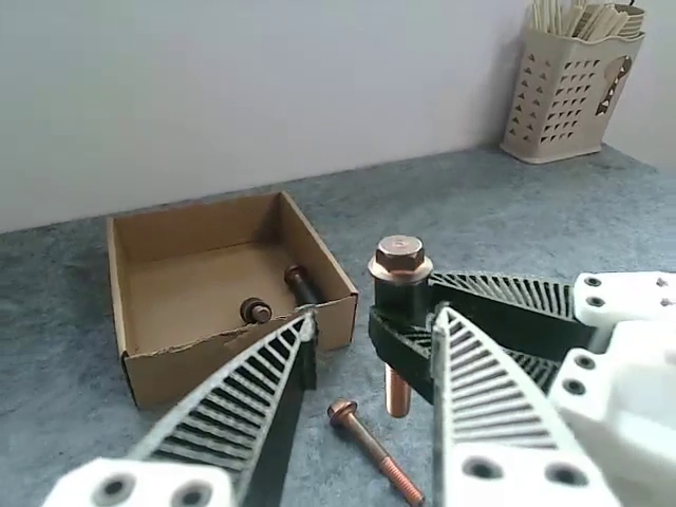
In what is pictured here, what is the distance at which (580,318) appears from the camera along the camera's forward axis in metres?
0.149

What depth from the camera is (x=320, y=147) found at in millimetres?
554

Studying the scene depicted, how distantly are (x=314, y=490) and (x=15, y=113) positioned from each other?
1.256 feet

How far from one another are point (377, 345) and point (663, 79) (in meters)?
0.818

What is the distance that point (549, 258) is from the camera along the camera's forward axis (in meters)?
0.465

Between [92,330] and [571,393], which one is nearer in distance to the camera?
[571,393]

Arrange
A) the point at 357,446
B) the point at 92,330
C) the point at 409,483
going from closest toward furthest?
the point at 409,483, the point at 357,446, the point at 92,330

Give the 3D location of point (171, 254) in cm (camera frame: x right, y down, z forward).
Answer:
(-14.7, 0.1, 42.1)

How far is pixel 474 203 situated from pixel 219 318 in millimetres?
320

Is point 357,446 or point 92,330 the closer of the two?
point 357,446

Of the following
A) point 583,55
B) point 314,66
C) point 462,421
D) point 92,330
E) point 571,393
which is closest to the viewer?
point 462,421

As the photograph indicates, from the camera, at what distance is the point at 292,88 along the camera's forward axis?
498 millimetres

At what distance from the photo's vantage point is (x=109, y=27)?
0.396m

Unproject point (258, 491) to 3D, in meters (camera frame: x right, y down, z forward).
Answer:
(-0.014, 0.042, 0.084)

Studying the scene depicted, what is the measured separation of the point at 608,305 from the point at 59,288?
0.389 meters

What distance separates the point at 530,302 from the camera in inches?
6.43

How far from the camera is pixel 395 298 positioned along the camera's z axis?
6.25 inches

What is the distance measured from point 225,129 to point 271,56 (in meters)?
0.086

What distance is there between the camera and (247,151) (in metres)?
0.516

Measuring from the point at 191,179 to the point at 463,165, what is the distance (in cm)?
34.2

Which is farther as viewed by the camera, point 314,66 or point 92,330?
point 314,66

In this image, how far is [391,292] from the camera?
0.157 metres

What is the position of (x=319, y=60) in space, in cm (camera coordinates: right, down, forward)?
(-2.0, -19.8, 49.4)
